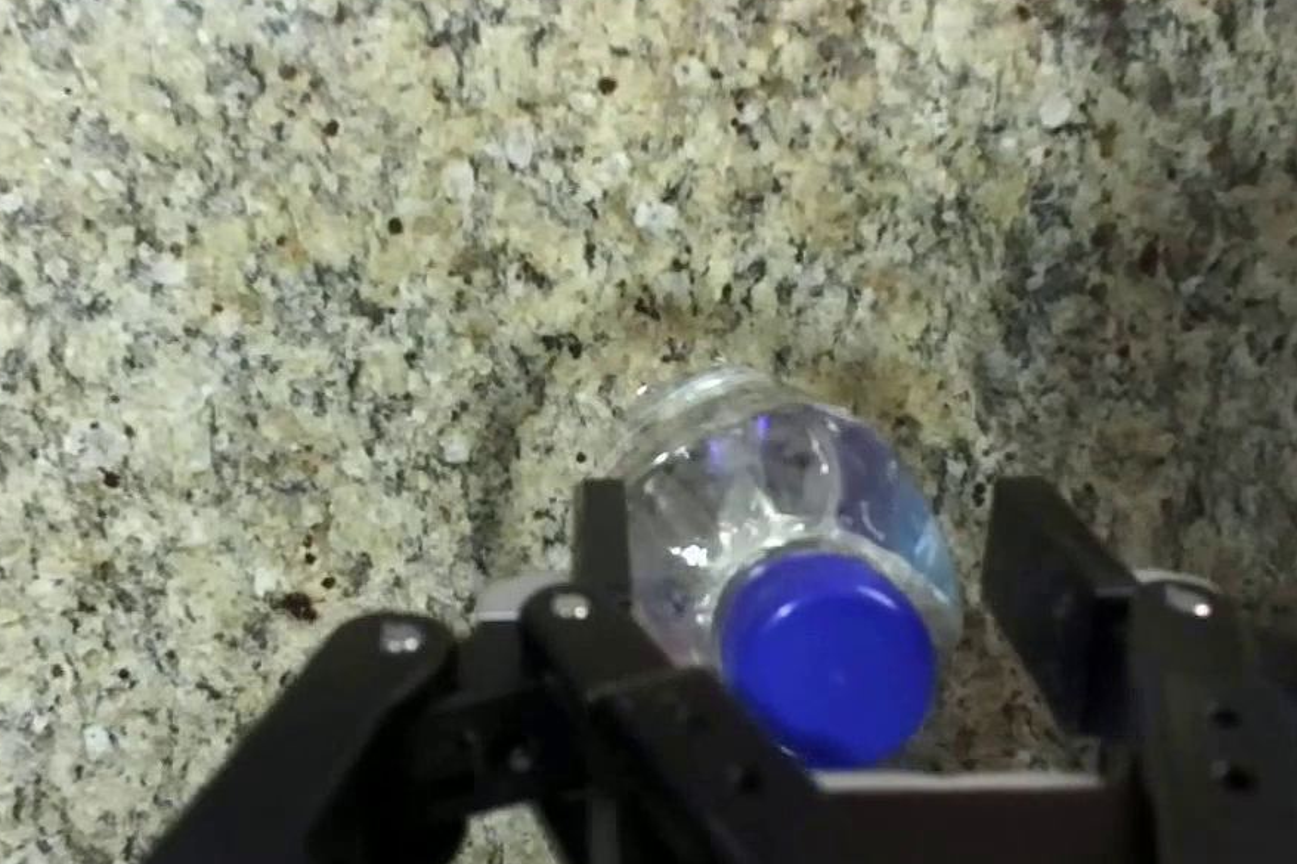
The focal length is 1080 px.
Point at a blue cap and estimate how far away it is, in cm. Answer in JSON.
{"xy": [829, 652], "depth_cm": 15.1}
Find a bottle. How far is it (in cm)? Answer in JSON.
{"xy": [789, 556], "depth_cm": 16.1}
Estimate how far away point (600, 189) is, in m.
0.318
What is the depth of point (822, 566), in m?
0.155
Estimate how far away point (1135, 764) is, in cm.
9.8
